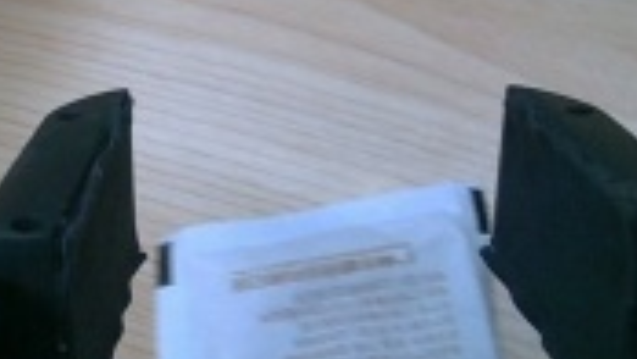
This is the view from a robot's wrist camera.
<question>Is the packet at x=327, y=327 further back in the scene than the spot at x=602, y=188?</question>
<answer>yes</answer>
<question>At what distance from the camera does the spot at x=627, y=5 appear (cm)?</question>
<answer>18.4</answer>
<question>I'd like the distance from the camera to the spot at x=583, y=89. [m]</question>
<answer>0.176</answer>
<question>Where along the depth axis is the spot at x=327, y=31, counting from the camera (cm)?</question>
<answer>19.2</answer>
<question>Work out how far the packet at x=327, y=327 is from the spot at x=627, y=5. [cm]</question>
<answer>10.0</answer>
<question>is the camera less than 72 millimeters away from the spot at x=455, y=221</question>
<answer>no</answer>
